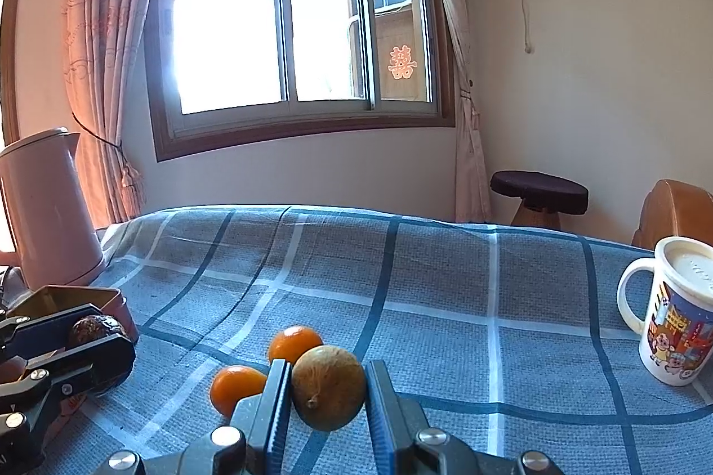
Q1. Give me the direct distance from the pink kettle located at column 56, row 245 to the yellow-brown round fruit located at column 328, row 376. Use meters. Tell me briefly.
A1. Around 0.467 m.

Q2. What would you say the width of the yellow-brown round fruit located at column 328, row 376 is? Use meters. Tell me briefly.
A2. Best guess: 0.024 m.

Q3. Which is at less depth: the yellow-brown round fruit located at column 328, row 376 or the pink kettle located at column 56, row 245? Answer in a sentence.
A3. It looks like the yellow-brown round fruit is nearer.

